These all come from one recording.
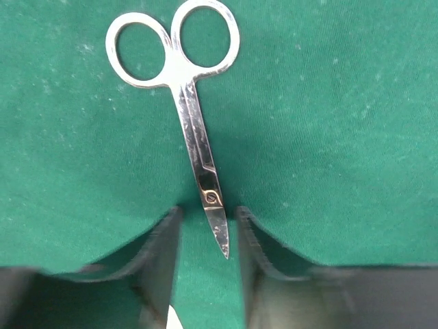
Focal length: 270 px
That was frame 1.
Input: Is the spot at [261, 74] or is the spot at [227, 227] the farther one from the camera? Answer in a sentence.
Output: Of the spot at [261, 74] and the spot at [227, 227], the one farther from the camera is the spot at [227, 227].
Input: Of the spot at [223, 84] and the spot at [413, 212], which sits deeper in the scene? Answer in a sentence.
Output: Looking at the spot at [223, 84] and the spot at [413, 212], the one further back is the spot at [413, 212].
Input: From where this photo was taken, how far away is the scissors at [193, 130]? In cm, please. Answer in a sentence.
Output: The scissors at [193, 130] is at a depth of 12.5 centimeters.
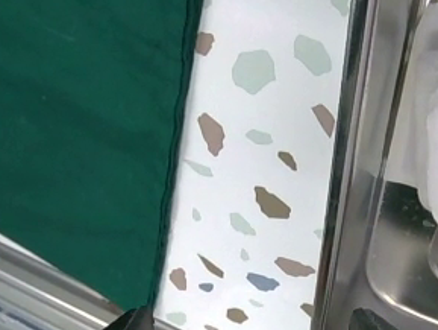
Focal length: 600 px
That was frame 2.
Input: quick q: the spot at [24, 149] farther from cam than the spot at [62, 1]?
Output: yep
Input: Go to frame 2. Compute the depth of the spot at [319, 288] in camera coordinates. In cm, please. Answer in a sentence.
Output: Relative to the camera, the spot at [319, 288] sits at a depth of 21.0 centimeters.
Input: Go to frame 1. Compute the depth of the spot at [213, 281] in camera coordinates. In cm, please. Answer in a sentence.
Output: In camera coordinates, the spot at [213, 281] has a depth of 17.6 centimeters.
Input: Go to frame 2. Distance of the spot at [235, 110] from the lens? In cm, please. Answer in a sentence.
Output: The spot at [235, 110] has a depth from the camera of 24.5 centimeters.
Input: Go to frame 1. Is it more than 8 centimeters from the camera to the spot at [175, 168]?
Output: yep
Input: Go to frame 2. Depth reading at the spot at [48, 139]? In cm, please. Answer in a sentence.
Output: The spot at [48, 139] has a depth from the camera of 31.8 centimeters.
